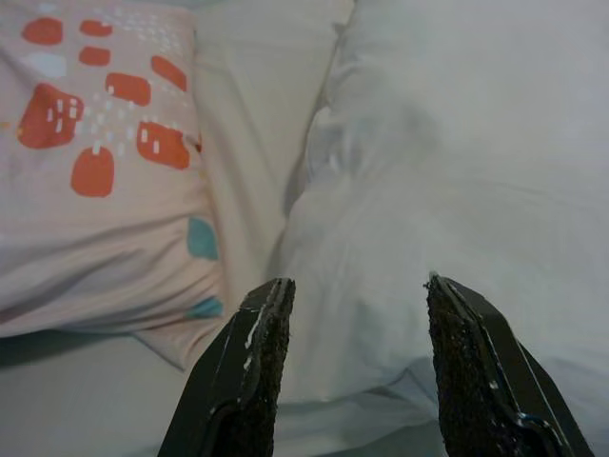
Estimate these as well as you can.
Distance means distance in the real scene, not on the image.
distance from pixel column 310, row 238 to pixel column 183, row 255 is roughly 16.1 cm
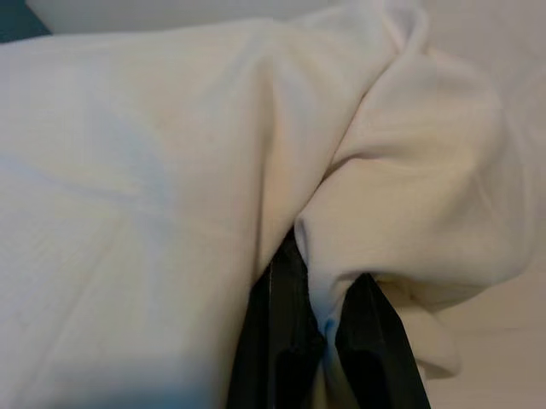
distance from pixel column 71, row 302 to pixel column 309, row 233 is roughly 5.0 cm
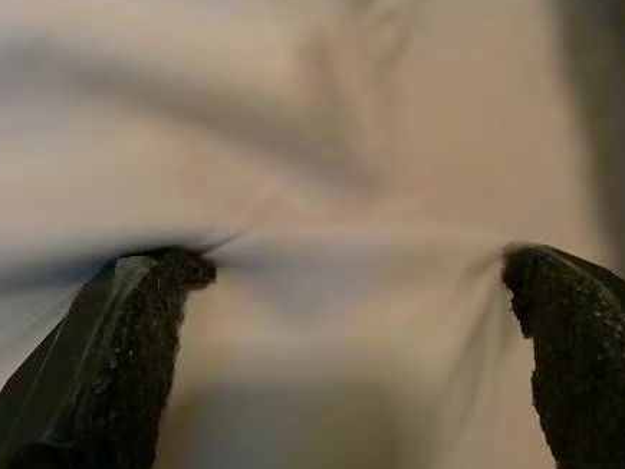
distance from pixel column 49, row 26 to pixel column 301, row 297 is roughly 6.9 cm
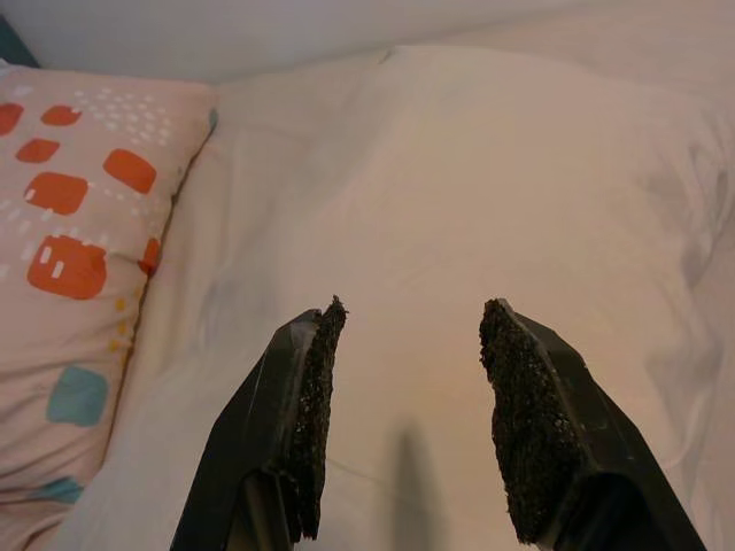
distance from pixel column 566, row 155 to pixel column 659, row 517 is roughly 28.3 cm
